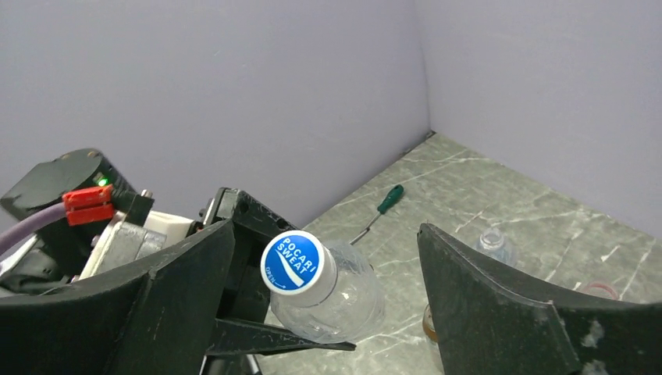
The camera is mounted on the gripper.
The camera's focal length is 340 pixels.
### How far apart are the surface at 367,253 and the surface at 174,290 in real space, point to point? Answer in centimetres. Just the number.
68.4

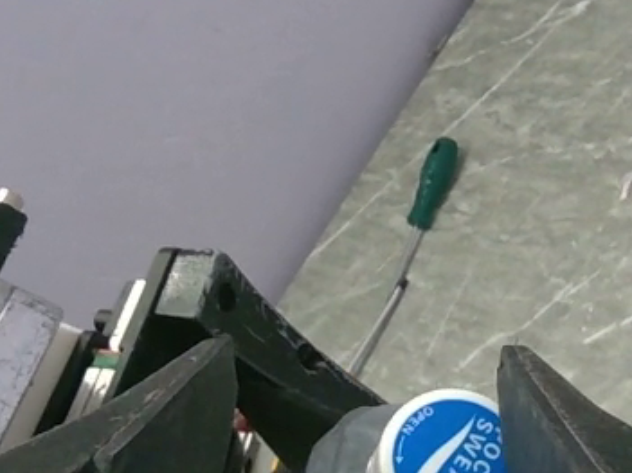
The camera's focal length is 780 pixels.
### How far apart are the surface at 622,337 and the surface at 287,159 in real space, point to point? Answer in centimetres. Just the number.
36.5

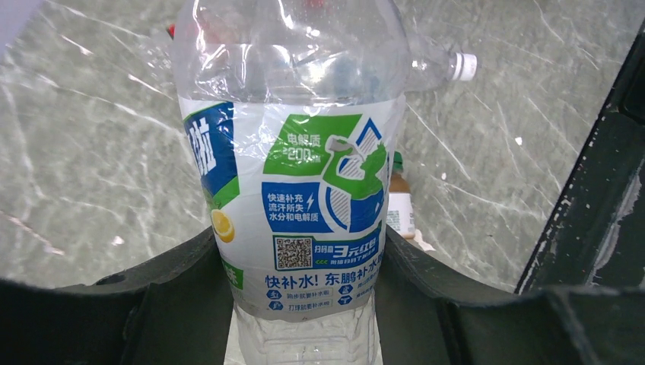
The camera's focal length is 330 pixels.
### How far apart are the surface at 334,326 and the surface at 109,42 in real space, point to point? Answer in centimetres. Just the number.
48.2

